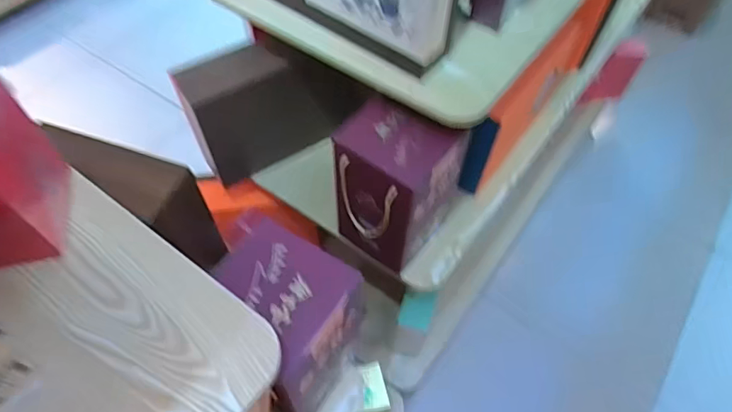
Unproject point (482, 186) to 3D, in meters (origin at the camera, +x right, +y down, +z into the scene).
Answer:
(0.254, -0.043, 1.054)

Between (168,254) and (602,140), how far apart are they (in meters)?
2.13

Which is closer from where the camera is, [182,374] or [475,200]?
[182,374]

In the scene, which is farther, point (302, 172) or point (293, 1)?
point (302, 172)

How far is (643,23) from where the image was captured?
7.048 ft

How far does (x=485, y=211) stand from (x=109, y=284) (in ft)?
2.50

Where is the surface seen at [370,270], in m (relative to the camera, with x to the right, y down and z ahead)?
(0.012, 0.174, 1.292)

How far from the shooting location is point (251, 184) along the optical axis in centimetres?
113.3

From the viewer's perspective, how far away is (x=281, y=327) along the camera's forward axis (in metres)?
0.60

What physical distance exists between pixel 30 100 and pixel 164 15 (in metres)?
0.62

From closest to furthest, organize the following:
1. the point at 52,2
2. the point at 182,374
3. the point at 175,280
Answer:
1. the point at 182,374
2. the point at 175,280
3. the point at 52,2

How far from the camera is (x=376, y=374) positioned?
1.00 meters

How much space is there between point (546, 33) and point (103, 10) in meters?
1.99

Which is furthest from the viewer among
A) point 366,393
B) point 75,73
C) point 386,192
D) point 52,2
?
point 52,2

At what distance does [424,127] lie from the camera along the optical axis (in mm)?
786

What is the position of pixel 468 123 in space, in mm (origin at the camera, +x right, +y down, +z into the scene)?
(156, -125, 739)

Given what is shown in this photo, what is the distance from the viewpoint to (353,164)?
793 millimetres

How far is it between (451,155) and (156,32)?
5.574ft

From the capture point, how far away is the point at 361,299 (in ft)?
4.20

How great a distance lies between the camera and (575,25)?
1023 mm

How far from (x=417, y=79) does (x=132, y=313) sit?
510 mm

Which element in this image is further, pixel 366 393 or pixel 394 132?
pixel 366 393

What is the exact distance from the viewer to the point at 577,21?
1021 millimetres
